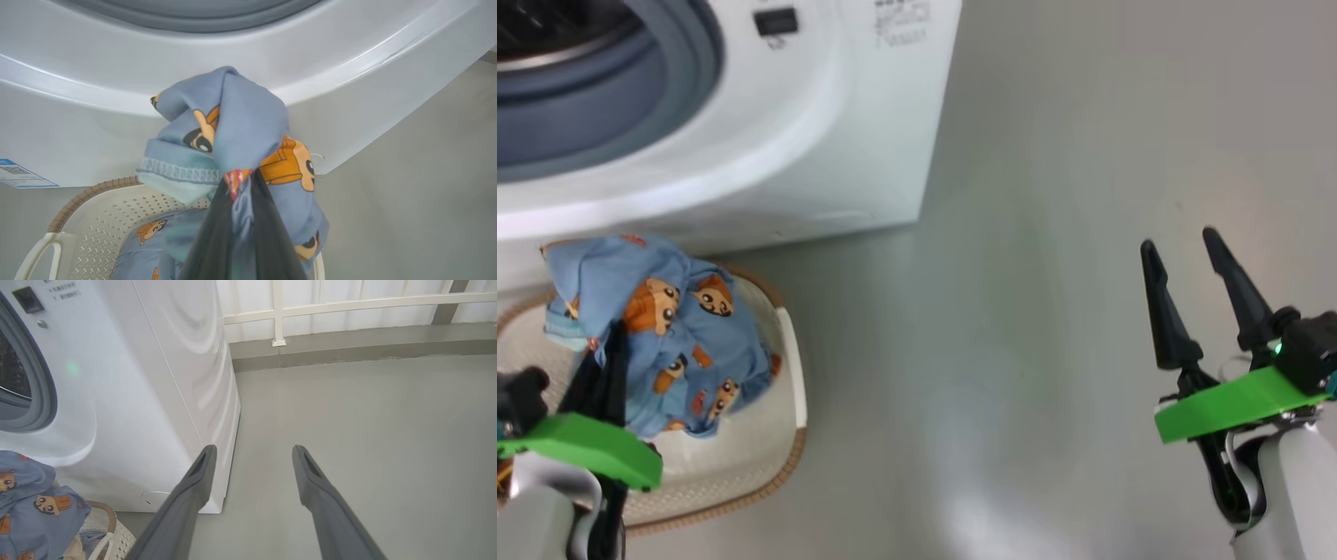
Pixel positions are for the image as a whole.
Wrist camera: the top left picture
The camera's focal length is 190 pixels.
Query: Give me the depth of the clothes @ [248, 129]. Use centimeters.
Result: 9.5
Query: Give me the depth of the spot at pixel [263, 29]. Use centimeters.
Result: 14.5
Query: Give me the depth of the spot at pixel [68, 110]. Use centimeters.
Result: 15.9
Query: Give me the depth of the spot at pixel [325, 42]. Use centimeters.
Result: 16.0
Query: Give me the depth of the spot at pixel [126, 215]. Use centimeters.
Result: 27.3
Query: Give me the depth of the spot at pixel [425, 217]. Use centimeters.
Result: 43.9
